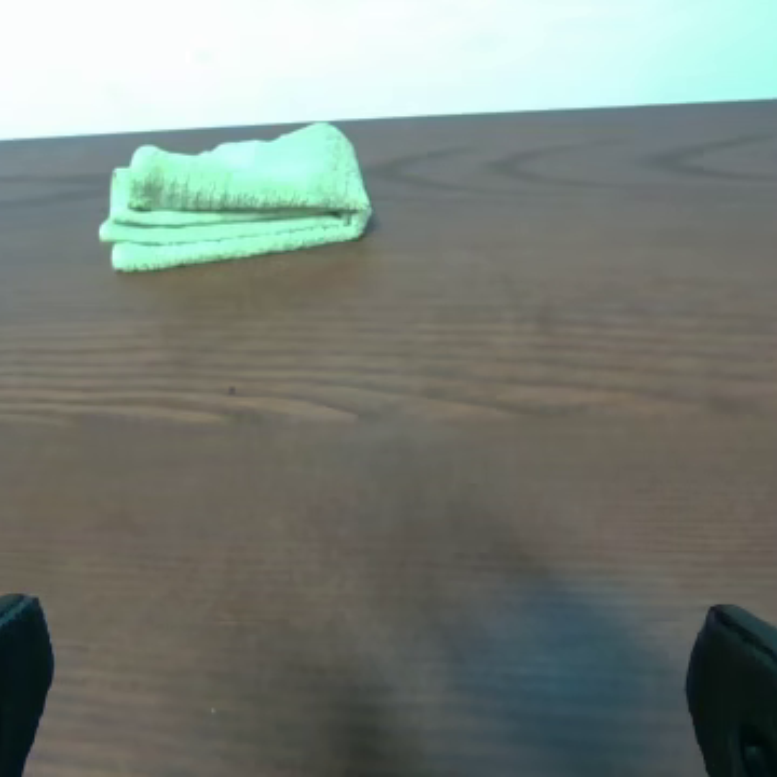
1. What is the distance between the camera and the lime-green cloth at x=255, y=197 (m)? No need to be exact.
roughly 0.42 metres
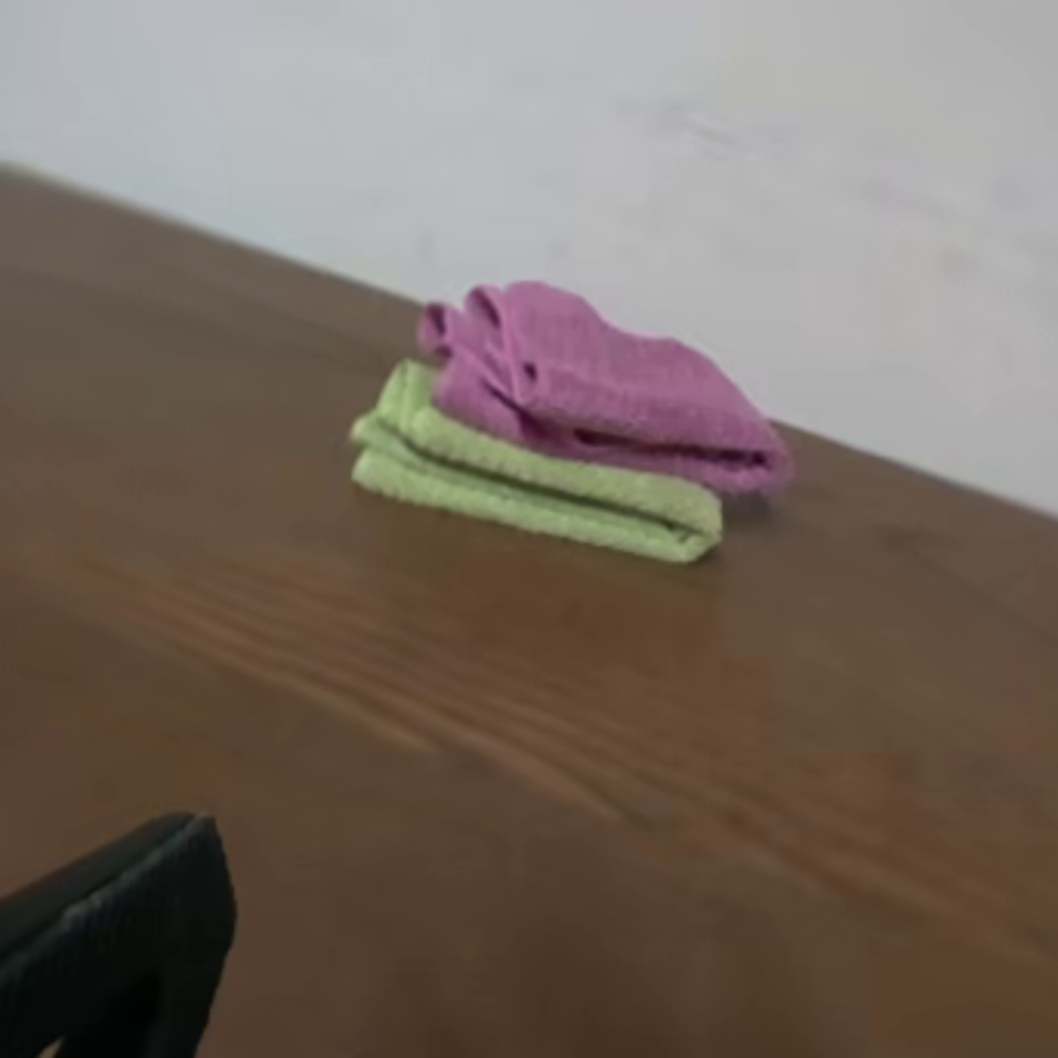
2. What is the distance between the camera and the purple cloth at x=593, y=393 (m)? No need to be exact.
roughly 0.42 metres
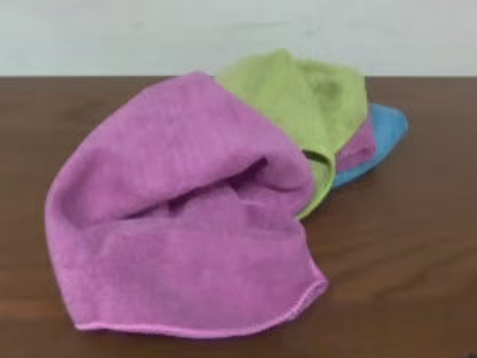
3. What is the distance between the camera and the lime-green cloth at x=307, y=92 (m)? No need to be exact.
roughly 0.43 metres
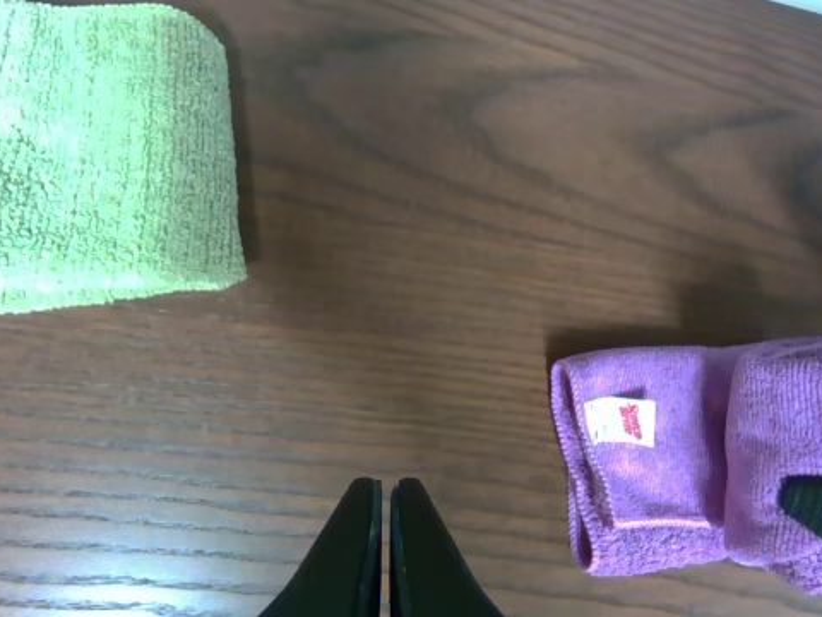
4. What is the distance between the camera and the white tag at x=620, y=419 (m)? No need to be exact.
roughly 0.25 metres
